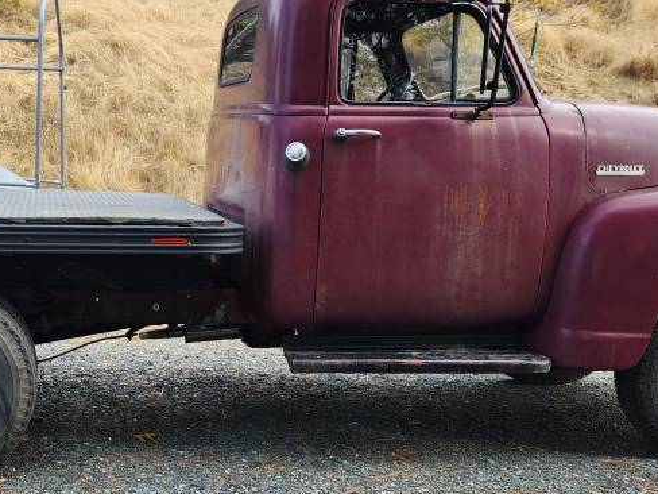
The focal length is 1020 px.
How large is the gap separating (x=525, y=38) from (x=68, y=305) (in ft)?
50.1

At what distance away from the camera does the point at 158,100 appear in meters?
16.4

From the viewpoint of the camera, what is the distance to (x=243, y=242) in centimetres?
473

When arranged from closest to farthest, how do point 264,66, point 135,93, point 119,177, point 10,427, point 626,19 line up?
point 10,427, point 264,66, point 119,177, point 135,93, point 626,19

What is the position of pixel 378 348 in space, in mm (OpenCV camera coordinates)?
(220, 482, 4884)

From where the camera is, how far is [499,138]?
492cm

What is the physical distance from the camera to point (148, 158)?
14.6 m

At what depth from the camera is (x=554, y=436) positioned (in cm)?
553

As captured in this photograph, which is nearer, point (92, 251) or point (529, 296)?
point (92, 251)

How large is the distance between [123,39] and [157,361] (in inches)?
506

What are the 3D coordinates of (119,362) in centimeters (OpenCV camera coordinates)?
(-144, 79, 690)

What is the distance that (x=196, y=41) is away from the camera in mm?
19880

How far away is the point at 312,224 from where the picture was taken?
4.70 m

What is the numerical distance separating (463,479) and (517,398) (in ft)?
5.63

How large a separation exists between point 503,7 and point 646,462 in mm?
2234

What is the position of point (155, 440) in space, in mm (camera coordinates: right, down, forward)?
(-863, 968, 5009)

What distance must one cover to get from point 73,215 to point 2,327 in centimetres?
58

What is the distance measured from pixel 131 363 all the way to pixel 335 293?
257 centimetres

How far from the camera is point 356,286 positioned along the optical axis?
189 inches

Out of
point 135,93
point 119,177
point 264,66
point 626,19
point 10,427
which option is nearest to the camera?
point 10,427

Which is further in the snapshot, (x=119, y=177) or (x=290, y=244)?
(x=119, y=177)

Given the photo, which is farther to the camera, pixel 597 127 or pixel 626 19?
pixel 626 19

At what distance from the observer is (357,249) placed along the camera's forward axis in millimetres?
4764
